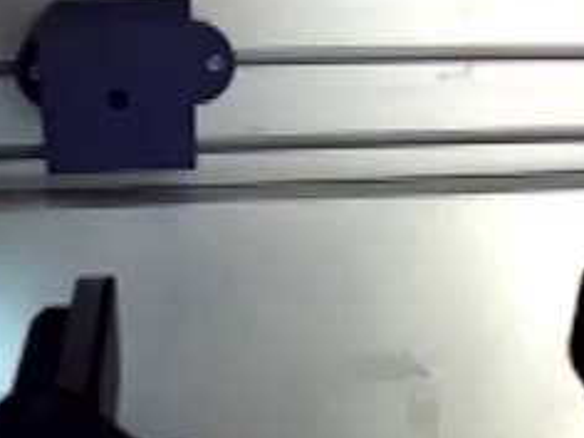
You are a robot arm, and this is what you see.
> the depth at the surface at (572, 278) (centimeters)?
Around 58.0cm
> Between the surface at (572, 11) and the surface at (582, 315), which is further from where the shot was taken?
The surface at (572, 11)
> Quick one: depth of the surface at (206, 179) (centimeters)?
Around 54.3cm
